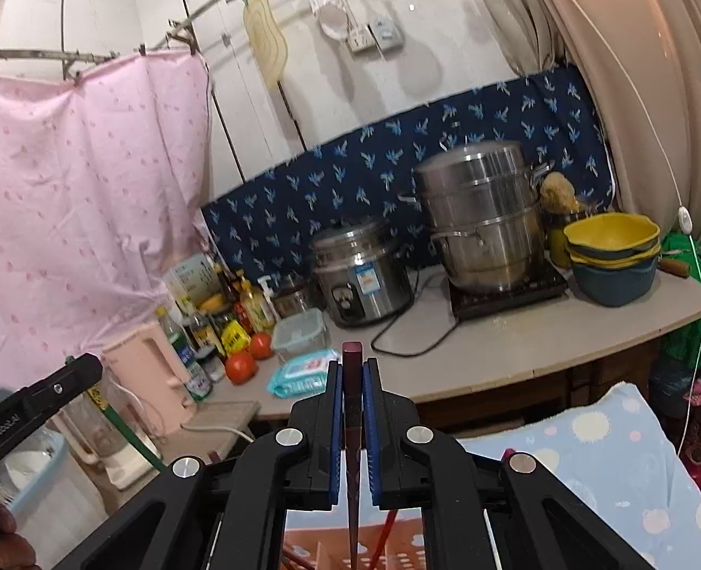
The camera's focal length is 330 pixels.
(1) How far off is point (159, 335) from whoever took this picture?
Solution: 62.0 centimetres
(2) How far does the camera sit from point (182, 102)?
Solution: 100.9 centimetres
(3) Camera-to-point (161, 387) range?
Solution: 63.5 centimetres
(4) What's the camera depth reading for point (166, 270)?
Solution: 106.0 centimetres
